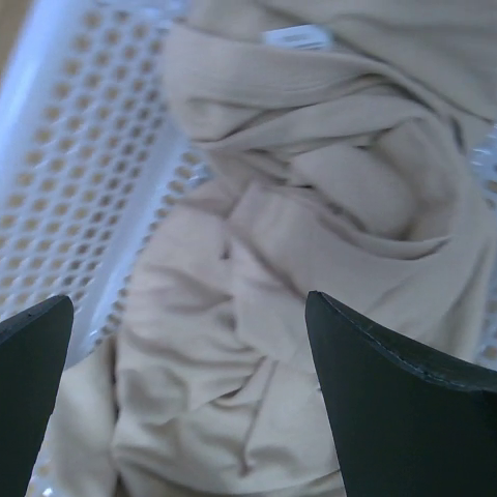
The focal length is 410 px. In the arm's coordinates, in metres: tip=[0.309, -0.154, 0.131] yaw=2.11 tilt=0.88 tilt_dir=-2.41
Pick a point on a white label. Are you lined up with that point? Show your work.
White label: pixel (309, 36)
Spot straight below the gripper: (226, 283)
Offset right in the image ≈ 0.045 m
Offset up in the image ≈ 0.112 m
Image right, in the arm's axes = (cos(yaw), sin(yaw)) = (cos(2.11), sin(2.11)) = (-0.513, 0.858)
Image up, in the arm's axes = (-sin(yaw), cos(yaw)) = (-0.858, -0.513)
Move = offset right * image right + offset up * image up = 0.045 * (-0.513, 0.858) + 0.112 * (-0.858, -0.513) = (-0.119, -0.019) m
Goal = tip + move = (0.309, -0.154) + (-0.119, -0.019) = (0.190, -0.173) m
Distance to move = sqrt((-0.119)^2 + (-0.019)^2) = 0.121 m
Lined up (within 0.02 m)? 0.121 >= 0.02, so no
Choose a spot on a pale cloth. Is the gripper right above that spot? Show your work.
Pale cloth: pixel (343, 194)
Spot straight below the gripper: (226, 283)
Offset right in the image ≈ 0.061 m
Offset up in the image ≈ 0.045 m
Image right, in the arm's axes = (cos(yaw), sin(yaw)) = (cos(2.11), sin(2.11)) = (-0.513, 0.858)
Image up, in the arm's axes = (-sin(yaw), cos(yaw)) = (-0.858, -0.513)
Move = offset right * image right + offset up * image up = 0.061 * (-0.513, 0.858) + 0.045 * (-0.858, -0.513) = (-0.070, 0.029) m
Goal = tip + move = (0.309, -0.154) + (-0.070, 0.029) = (0.239, -0.125) m
Distance to move = sqrt((-0.070)^2 + 0.029^2) = 0.076 m
Lined up (within 0.02 m)? 0.076 >= 0.02, so no
